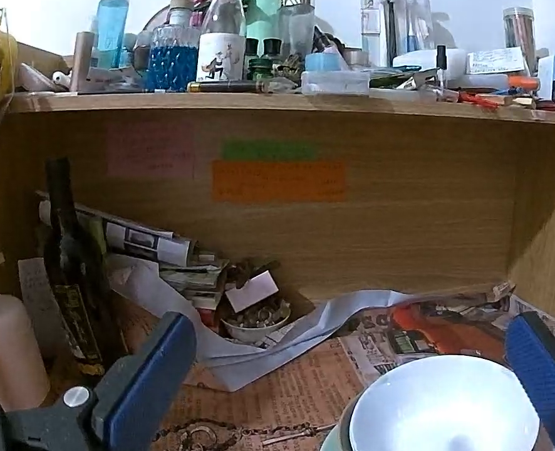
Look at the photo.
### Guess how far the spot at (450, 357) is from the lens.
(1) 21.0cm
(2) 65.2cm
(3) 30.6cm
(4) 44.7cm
(3)

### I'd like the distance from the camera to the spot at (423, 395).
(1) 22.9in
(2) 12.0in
(2)

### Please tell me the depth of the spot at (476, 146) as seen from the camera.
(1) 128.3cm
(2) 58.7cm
(2)

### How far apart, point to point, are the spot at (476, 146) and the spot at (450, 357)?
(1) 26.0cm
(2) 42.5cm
(2)

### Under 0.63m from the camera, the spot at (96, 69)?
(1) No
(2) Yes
(2)

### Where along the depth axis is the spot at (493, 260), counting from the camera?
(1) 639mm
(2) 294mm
(1)

